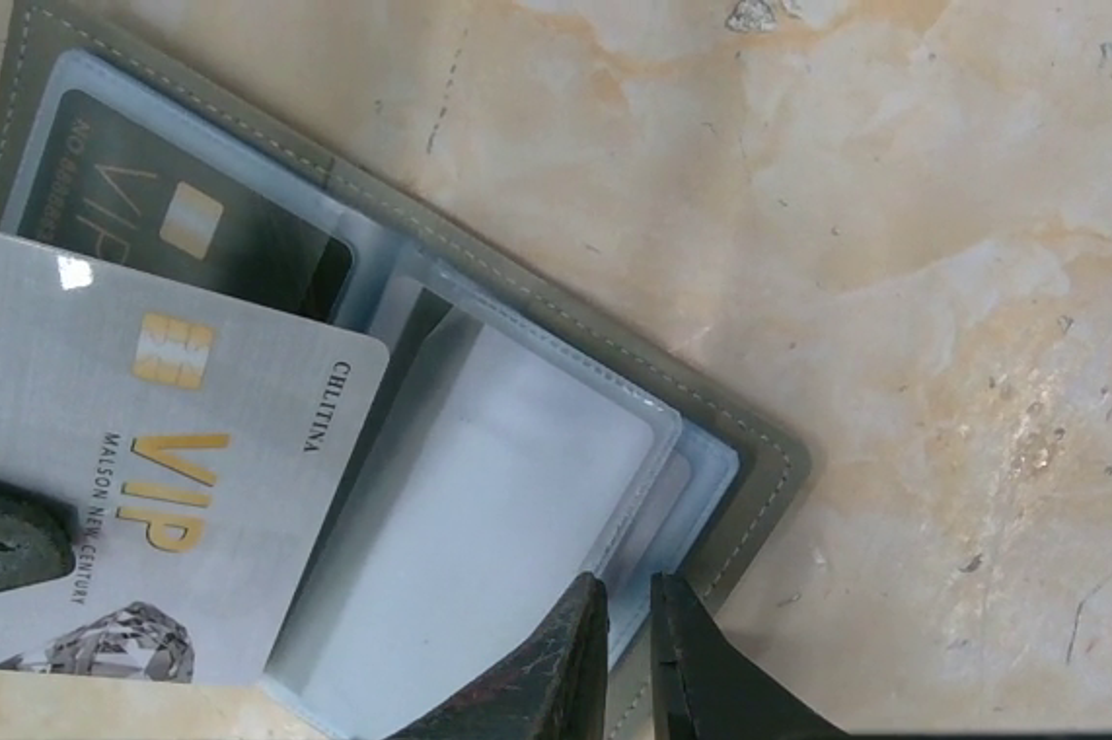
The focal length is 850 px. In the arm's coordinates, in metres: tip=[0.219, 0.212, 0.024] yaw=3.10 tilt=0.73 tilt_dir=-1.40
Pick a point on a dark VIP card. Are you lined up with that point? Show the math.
Dark VIP card: at (133, 205)
Spot straight below the gripper: (637, 578)
Gap right in the picture ≈ -0.086 m
Gap up in the picture ≈ 0.066 m
Picture right, in the arm's axes = (cos(yaw), sin(yaw)) = (cos(3.10), sin(3.10)) = (-0.999, 0.042)
Picture up, in the arm's axes = (-sin(yaw), cos(yaw)) = (-0.042, -0.999)
Move = gap right · picture right + gap up · picture up = -0.086 · (-0.999, 0.042) + 0.066 · (-0.042, -0.999) = (0.083, -0.070) m
Target = tip + move = (0.219, 0.212) + (0.083, -0.070) = (0.302, 0.142) m
Length of the move = √(0.083² + (-0.070)²) = 0.109 m
Lined up (within 0.02 m)? 0.109 ≥ 0.02, so no
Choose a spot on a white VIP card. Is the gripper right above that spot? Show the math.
White VIP card: at (162, 404)
Spot straight below the gripper: (637, 578)
Gap right in the picture ≈ -0.063 m
Gap up in the picture ≈ 0.034 m
Picture right, in the arm's axes = (cos(yaw), sin(yaw)) = (cos(3.10), sin(3.10)) = (-0.999, 0.042)
Picture up, in the arm's axes = (-sin(yaw), cos(yaw)) = (-0.042, -0.999)
Move = gap right · picture right + gap up · picture up = -0.063 · (-0.999, 0.042) + 0.034 · (-0.042, -0.999) = (0.062, -0.037) m
Target = tip + move = (0.219, 0.212) + (0.062, -0.037) = (0.281, 0.175) m
Length of the move = √(0.062² + (-0.037)²) = 0.072 m
Lined up (within 0.02 m)? 0.072 ≥ 0.02, so no
